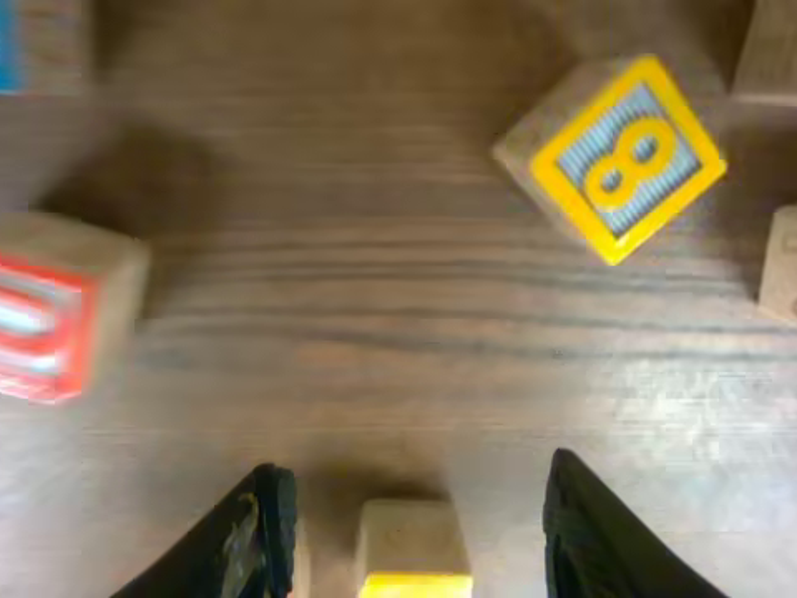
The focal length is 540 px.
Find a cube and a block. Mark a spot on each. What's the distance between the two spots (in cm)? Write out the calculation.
Cube: at (608, 155), depth ~ 10.5 cm
Block: at (37, 276), depth ~ 10.7 cm
Offset across the image ~ 11.6 cm
Depth offset = 10.7 - 10.5 = 0.2 cm
Distance = sqrt(offset across the image**2 + depth offset**2) = sqrt(11.6**2 + 0.2**2) = 11.6 cm
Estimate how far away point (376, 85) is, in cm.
12.7
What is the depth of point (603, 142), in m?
0.104
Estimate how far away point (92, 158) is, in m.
0.128
